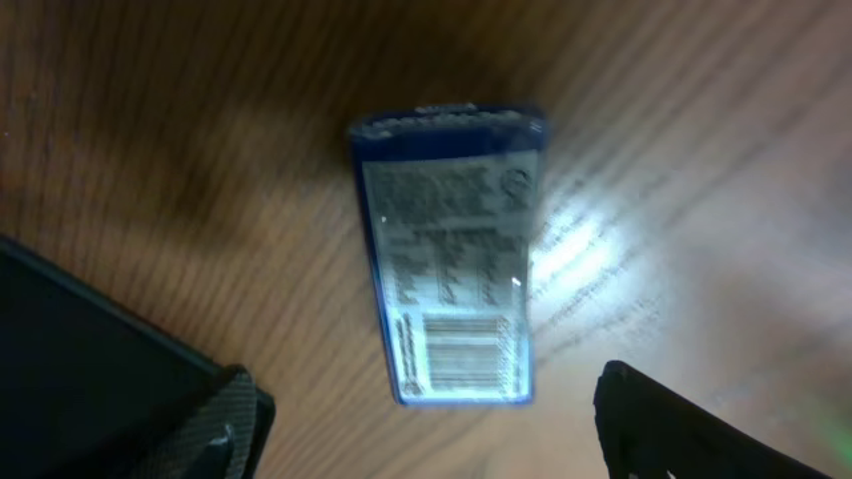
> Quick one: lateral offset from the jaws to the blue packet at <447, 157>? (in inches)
Right 0.2 inches.
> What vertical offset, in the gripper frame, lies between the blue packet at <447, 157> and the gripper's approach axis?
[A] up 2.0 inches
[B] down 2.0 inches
A
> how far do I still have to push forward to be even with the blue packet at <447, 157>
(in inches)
0.4 inches.
